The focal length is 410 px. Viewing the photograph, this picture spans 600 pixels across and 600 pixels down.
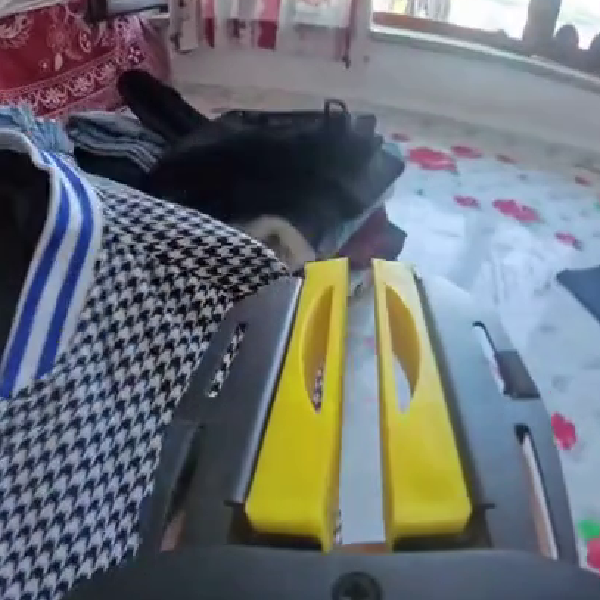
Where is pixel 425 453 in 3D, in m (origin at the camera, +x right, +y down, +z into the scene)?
(0.022, 0.027, 0.068)

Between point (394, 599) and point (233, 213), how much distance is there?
23.12 inches

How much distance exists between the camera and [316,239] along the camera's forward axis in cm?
58.2

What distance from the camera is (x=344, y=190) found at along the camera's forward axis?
55.6 centimetres

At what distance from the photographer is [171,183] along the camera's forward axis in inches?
24.83

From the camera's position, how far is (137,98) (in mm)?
687

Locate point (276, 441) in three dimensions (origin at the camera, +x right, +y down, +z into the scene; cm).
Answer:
(-0.5, 2.6, 7.3)

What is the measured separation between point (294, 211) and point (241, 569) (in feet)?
1.80

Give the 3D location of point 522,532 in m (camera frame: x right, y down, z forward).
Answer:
(0.034, 0.037, 0.053)

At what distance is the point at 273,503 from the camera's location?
64 millimetres

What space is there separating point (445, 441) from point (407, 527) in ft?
0.06

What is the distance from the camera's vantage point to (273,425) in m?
0.08

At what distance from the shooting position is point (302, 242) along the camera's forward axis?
1.893 ft

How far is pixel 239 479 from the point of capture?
0.07 meters

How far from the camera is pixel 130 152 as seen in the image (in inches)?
26.25
